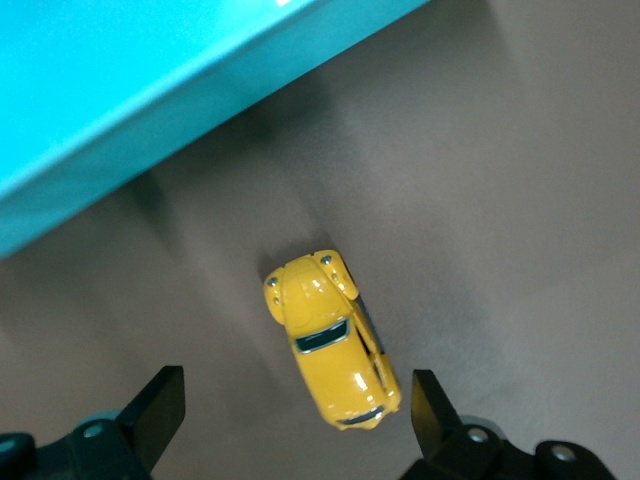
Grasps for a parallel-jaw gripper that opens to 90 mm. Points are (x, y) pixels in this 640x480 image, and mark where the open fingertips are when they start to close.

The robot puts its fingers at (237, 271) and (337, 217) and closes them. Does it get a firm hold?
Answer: No

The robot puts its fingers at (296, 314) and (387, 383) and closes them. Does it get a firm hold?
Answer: No

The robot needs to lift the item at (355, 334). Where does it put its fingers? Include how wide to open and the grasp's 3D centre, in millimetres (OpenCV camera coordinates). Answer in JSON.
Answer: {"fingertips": [[285, 358], [385, 313]], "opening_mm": 63, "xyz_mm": [7, 52, 220]}

